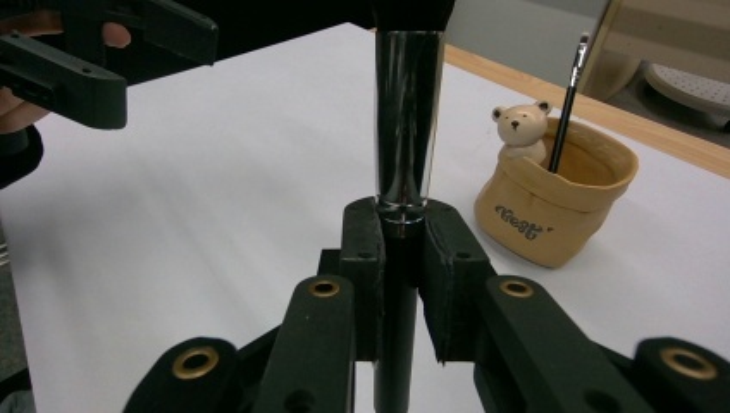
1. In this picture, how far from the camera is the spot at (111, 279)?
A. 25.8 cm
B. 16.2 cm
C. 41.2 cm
A.
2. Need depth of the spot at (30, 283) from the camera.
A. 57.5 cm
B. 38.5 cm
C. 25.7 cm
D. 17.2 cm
C.
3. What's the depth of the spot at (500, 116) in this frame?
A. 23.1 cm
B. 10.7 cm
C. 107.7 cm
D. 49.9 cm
A.
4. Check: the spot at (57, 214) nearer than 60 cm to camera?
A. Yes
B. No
A.
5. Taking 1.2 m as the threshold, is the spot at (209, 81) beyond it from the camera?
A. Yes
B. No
B.
